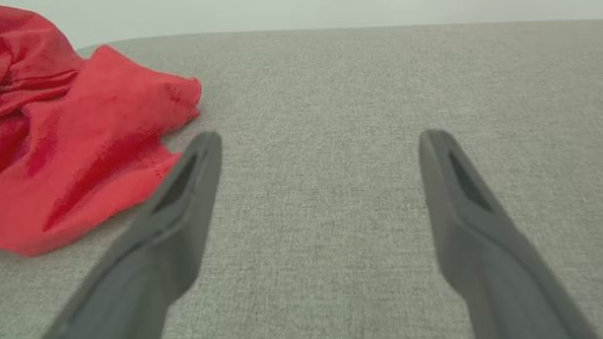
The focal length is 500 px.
From the camera, how far is the point at (74, 245) in inches? A rough figure will do.

10 inches

Estimate the camera's range to the point at (342, 296). Use inches. A rough figure will do.

9 inches

Please compute the straight-line distance between the point at (263, 63) and the point at (187, 113). Use inches. A rough figure will do.

4 inches

Depth ordering question: the point at (254, 334) in front of the point at (187, 113) relative to the camera?

yep

Would the point at (373, 246) be more than 4.9 inches from the camera in this shot?

yep

How far from the camera would you say the point at (541, 326) is in inches? A rough figure will do.

3 inches

